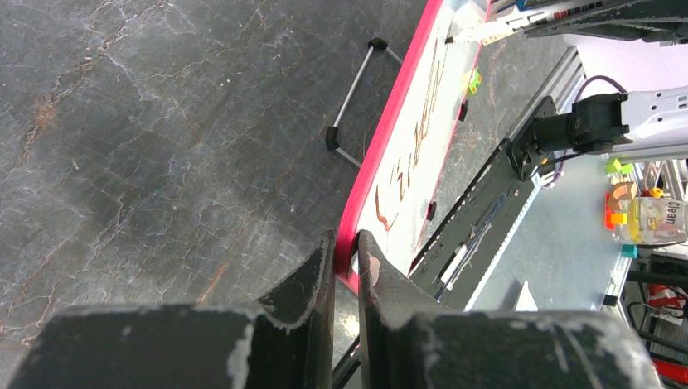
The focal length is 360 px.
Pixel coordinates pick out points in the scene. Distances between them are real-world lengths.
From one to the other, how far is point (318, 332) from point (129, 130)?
0.880 ft

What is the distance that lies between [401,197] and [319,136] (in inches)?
7.19

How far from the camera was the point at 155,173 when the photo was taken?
0.29m

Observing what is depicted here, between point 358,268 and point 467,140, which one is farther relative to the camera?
point 467,140

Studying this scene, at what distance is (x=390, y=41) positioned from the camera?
44.1cm

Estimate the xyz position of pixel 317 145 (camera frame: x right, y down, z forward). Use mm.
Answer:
(-27, -52, 376)

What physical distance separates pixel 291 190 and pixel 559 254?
595 millimetres

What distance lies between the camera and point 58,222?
25.0 cm

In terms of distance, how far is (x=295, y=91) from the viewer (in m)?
0.36

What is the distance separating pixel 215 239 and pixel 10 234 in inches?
5.18

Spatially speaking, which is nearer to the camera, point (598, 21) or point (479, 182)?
point (598, 21)

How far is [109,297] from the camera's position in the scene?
0.870 feet

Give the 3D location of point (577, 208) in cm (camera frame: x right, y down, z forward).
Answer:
(49.8, 3.1, 74.8)

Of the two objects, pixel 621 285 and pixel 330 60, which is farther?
pixel 621 285

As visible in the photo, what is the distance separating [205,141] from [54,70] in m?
0.11

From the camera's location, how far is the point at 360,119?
41.0 centimetres

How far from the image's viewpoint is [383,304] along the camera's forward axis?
77mm

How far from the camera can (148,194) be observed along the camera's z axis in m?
0.28

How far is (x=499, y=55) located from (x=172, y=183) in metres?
0.55

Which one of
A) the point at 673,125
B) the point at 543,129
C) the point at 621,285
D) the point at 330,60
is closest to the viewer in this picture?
the point at 330,60

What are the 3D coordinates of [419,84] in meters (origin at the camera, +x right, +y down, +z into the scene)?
(0.035, -0.052, 0.168)

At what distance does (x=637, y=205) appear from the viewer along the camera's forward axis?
0.83m

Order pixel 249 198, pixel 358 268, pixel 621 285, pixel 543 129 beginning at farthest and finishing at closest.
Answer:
pixel 621 285, pixel 543 129, pixel 249 198, pixel 358 268
